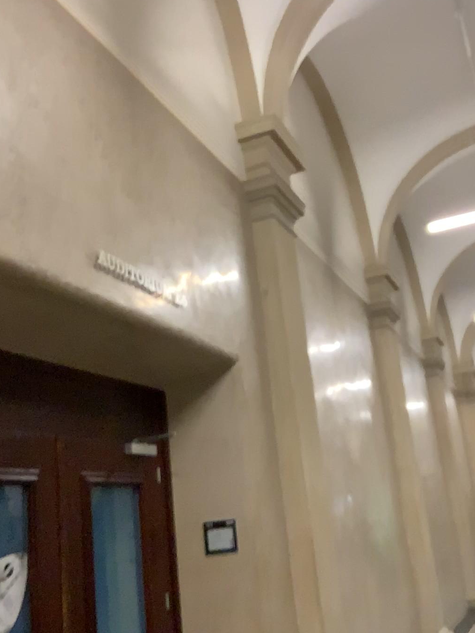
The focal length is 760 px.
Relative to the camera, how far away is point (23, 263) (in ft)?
10.1

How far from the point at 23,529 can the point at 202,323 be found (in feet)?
5.56

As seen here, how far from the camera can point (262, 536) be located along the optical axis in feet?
15.8

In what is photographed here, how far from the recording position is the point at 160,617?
14.4 feet

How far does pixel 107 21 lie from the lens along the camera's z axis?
428 cm

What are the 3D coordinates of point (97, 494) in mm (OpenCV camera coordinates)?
(-760, 965, 4097)

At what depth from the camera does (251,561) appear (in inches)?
186

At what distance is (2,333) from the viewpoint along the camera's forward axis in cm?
347

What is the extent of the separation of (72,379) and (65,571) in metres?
1.01

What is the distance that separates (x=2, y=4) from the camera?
10.8 ft

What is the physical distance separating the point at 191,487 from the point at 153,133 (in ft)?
7.31

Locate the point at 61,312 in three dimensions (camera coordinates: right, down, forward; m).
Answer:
(-0.81, -0.02, 3.49)

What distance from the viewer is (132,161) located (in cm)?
419

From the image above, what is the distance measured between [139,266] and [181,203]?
3.03 feet

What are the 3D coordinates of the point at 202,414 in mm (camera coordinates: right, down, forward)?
(-232, 642, 4968)

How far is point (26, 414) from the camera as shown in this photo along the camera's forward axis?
3745 millimetres
